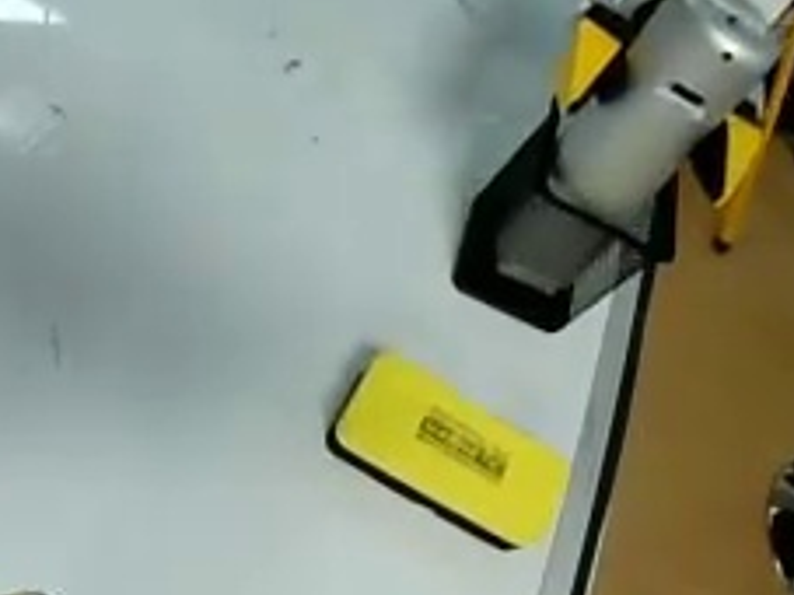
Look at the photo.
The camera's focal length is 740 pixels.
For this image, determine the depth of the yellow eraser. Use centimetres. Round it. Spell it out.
Thirty-three centimetres.
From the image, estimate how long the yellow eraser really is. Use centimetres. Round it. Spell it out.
Twelve centimetres.
